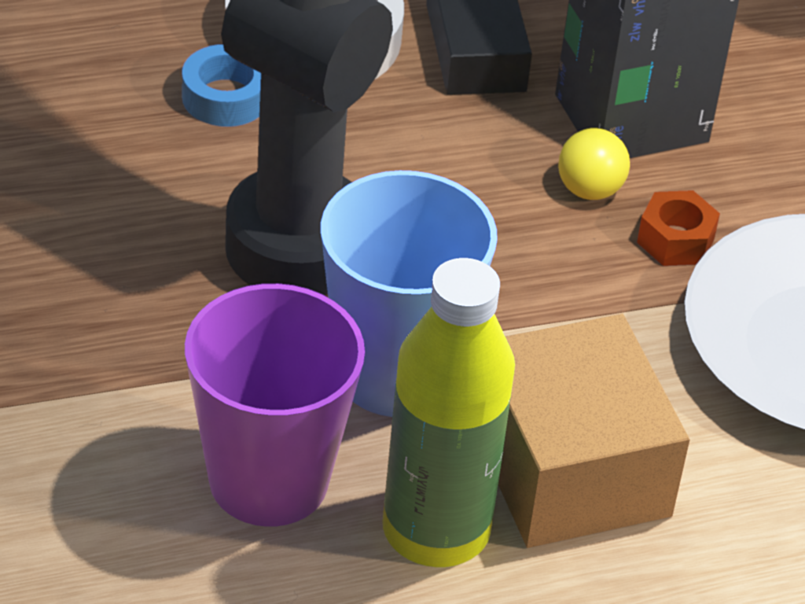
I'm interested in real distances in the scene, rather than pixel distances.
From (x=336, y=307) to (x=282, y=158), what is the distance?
0.118 meters

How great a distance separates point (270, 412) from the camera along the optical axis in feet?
3.775

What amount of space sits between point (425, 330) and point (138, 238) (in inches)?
11.13

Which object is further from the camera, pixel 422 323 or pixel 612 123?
pixel 612 123

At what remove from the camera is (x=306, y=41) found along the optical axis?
47.97 inches

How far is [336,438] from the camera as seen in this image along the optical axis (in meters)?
1.196

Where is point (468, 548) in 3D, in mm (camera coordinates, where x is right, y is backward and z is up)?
(32, -1213, -120)

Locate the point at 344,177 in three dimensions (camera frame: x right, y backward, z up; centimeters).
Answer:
(-3.2, -135.9, 6.8)

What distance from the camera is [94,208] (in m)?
1.375

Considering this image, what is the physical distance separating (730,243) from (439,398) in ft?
0.944

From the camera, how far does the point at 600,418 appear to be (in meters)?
1.212

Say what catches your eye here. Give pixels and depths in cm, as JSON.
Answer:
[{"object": "cup", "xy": [396, 252], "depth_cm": 128.9}, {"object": "nut", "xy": [679, 215], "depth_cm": 139.1}]

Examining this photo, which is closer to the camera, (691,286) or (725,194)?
(691,286)

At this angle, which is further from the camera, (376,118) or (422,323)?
(376,118)

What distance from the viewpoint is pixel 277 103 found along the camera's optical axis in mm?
1261

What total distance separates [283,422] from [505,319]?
218mm

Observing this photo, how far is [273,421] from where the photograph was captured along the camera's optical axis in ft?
3.785

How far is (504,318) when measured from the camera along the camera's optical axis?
1.338 meters
